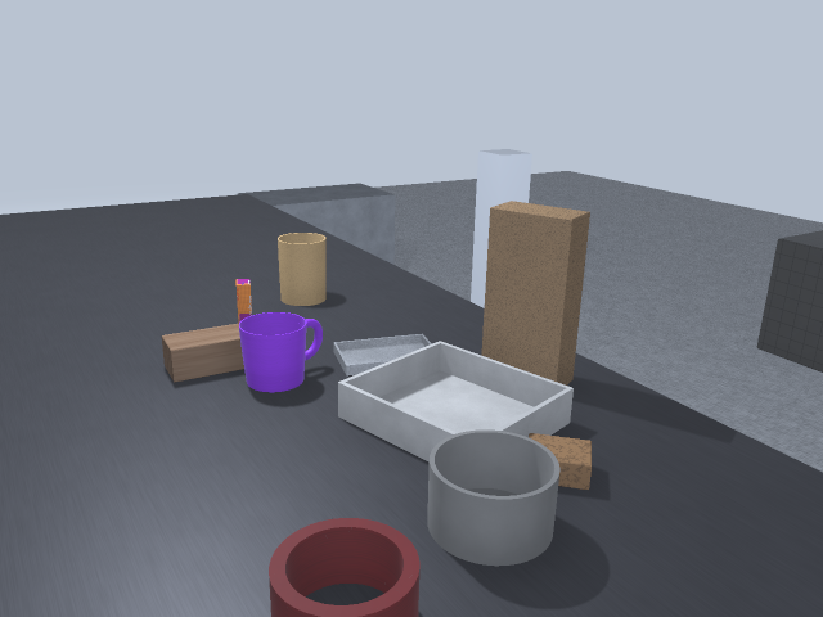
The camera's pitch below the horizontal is 20 deg.
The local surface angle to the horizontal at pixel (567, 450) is 0 deg.
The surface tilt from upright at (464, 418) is 90 deg.
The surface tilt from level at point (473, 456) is 90 deg.
